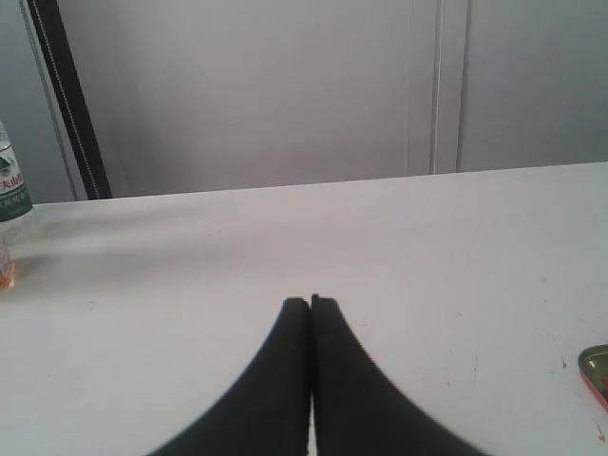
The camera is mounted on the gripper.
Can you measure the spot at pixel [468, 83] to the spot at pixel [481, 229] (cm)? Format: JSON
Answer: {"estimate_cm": 44.2}
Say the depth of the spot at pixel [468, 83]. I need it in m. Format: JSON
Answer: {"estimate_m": 0.917}
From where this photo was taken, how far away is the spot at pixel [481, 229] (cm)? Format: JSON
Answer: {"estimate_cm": 58.1}
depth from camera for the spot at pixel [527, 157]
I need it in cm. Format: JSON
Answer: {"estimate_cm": 97.8}
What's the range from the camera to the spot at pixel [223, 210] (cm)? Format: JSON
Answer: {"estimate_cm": 69.4}
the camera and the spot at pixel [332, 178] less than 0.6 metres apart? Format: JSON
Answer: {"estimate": false}
